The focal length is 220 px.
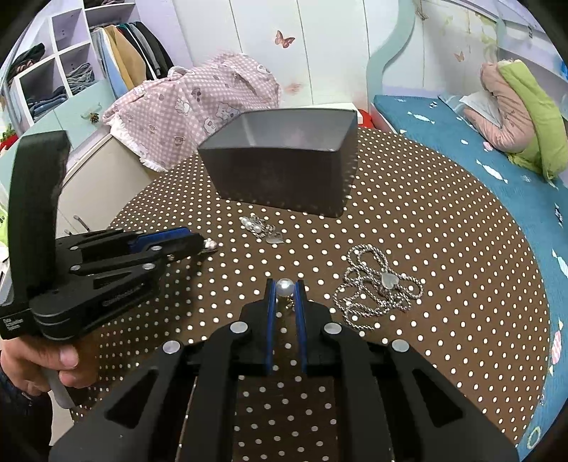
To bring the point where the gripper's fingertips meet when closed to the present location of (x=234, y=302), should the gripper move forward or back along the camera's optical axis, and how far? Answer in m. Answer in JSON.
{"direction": "forward", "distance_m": 0.029}

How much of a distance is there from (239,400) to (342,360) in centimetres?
9.4

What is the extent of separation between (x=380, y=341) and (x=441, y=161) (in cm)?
23.7

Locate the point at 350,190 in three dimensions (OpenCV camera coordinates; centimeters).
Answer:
(6.7, -4.2, 21.4)

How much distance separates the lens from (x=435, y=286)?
0.13 metres

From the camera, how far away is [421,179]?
0.21 m

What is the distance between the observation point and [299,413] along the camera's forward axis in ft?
0.32

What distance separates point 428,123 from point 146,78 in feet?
5.04

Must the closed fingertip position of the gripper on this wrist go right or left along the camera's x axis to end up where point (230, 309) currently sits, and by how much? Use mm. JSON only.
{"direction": "left", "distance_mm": 42}

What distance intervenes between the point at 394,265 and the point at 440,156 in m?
0.19

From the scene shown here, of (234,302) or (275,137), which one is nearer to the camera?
(234,302)

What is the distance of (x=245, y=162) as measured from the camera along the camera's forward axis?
185 mm

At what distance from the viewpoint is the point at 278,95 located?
1027 millimetres

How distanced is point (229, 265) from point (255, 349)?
11.7 centimetres

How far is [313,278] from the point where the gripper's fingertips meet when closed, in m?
0.04

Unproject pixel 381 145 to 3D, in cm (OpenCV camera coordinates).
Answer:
(13.4, -11.8, 26.4)

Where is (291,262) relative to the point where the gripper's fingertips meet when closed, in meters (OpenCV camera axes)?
(0.005, -0.012, 0.044)

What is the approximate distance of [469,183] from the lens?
0.19 m

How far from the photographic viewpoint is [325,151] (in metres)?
0.14

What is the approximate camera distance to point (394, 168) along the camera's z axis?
22.5cm

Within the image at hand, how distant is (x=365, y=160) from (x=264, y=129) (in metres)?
0.12

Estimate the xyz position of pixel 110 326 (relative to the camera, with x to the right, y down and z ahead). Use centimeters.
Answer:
(-17.6, 9.7, 15.5)

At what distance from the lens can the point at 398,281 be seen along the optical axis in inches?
5.25

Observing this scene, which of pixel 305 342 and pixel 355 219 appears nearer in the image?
pixel 305 342

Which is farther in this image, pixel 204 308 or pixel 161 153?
pixel 161 153

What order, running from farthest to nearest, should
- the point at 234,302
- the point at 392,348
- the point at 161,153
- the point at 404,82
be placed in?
the point at 404,82
the point at 161,153
the point at 234,302
the point at 392,348

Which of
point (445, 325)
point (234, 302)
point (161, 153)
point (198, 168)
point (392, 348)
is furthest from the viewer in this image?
point (161, 153)
